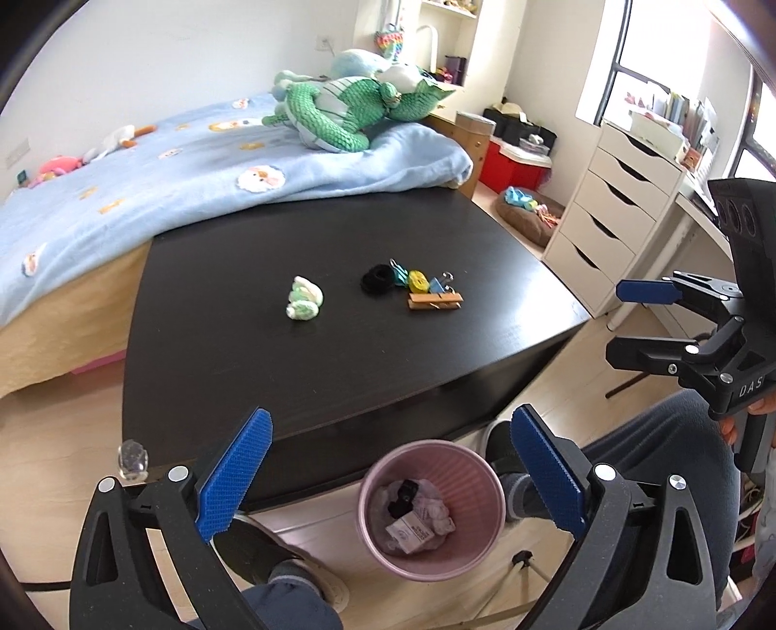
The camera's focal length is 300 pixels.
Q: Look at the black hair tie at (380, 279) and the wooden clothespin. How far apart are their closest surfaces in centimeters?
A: about 2.5 centimeters
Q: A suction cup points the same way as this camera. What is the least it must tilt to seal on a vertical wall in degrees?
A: about 47 degrees
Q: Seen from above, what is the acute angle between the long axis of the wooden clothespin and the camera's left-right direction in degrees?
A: about 9 degrees
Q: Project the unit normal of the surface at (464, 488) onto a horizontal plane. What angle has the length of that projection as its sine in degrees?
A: about 85 degrees
